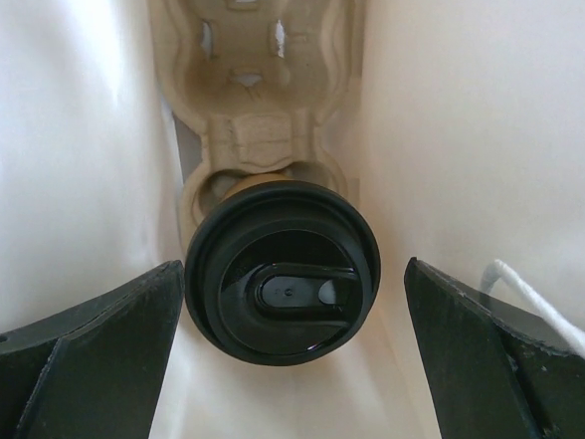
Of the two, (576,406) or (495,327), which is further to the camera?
(495,327)

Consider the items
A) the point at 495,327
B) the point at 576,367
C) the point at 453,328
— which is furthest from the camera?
the point at 453,328

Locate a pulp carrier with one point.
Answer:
[259, 105]

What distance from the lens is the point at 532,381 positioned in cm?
6.9

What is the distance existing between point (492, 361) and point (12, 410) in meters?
0.090

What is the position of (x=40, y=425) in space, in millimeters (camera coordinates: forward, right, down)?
(68, -44, 36)

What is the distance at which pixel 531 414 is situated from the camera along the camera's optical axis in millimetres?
69

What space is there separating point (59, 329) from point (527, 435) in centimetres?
9.4

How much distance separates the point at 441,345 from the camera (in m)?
0.112

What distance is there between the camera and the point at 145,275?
0.413 ft

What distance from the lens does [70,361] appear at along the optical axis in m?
0.075

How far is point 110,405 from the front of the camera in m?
0.092

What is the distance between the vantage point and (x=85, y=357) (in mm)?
81

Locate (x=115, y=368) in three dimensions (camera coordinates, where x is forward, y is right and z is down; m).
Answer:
(0.094, -0.043, 0.036)

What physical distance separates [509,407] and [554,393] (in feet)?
0.051

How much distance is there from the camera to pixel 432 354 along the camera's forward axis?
0.393ft

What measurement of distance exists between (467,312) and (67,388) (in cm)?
8.9

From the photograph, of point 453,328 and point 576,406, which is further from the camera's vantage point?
point 453,328
